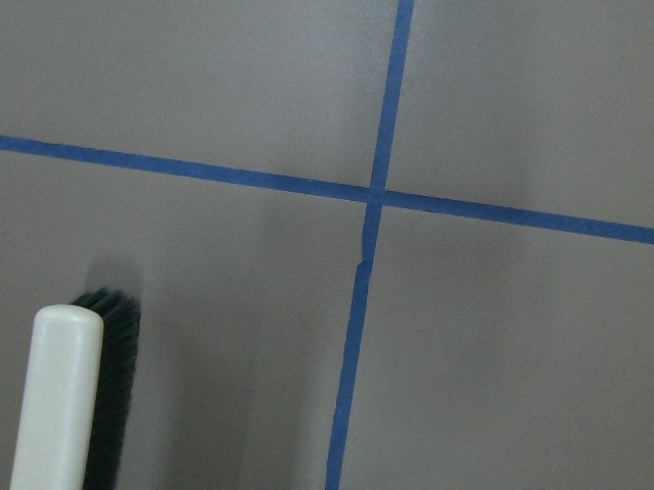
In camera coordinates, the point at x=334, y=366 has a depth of 30.8 centimetres.
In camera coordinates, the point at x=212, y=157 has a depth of 31.6 centimetres.
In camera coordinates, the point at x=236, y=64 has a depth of 31.6 centimetres.
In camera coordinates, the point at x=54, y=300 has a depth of 31.9 centimetres.
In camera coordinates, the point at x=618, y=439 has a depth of 29.7 centimetres.
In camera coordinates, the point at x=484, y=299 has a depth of 30.4 centimetres.
